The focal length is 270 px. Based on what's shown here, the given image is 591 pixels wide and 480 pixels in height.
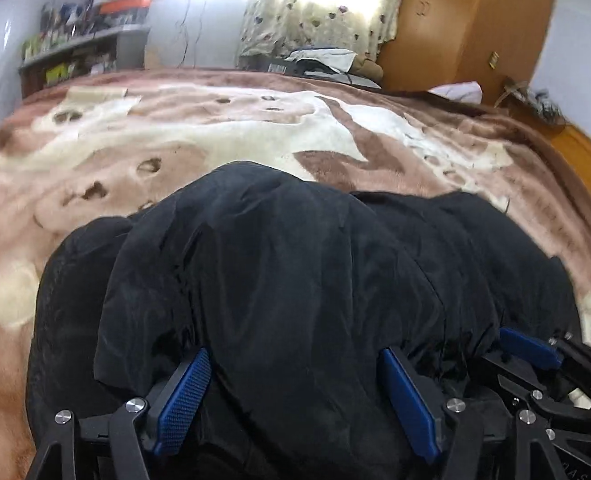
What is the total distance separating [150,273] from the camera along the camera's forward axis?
0.350ft

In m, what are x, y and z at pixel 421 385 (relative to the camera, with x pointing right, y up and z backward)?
(0.043, -0.047, -0.075)

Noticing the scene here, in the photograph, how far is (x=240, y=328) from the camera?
9.7 cm

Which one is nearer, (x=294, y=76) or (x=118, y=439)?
(x=118, y=439)

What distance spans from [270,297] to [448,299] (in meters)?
0.093

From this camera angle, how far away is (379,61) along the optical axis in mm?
1461

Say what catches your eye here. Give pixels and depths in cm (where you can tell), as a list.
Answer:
- wooden wardrobe [469, 22]
- large black jacket [299, 285]: 10.7 cm

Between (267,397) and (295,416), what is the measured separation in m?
0.012

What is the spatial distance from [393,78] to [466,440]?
1.757m

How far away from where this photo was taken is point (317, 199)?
5.55 inches

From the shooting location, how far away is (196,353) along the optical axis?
92 millimetres

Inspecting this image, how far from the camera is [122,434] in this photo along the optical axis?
1.91 inches

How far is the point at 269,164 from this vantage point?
1.160 ft

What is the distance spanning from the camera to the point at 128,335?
0.088 metres

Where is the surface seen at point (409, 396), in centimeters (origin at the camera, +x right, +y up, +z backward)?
(3.8, -5.0, -7.3)

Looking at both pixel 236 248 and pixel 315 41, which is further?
pixel 315 41

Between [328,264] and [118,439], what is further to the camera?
[328,264]

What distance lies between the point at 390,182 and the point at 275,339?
1.125 feet
